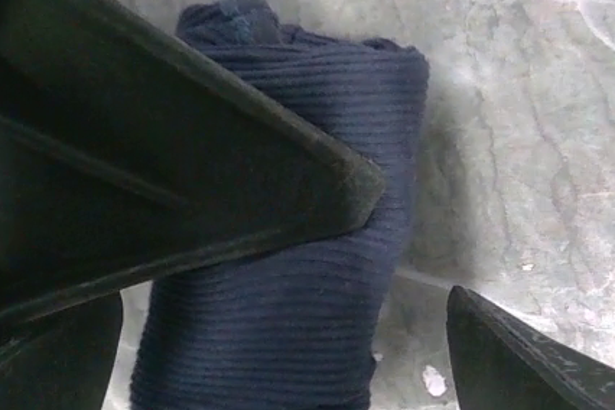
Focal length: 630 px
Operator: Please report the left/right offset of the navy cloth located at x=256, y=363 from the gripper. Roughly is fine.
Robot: 4 mm to the left
